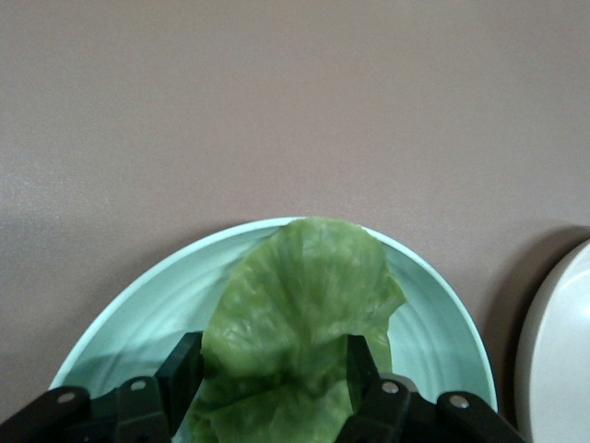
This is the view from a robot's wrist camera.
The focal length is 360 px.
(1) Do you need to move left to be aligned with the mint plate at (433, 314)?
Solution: No
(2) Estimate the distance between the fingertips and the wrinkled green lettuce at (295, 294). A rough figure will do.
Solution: Close to 4 cm.
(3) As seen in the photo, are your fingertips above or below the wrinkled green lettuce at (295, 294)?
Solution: In the photo, the fingertips are below the wrinkled green lettuce at (295, 294).
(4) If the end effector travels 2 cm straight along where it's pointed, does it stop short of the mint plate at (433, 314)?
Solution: No
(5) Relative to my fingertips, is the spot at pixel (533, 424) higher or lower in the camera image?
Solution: In the camera image, the spot at pixel (533, 424) appears lower than the fingertips.
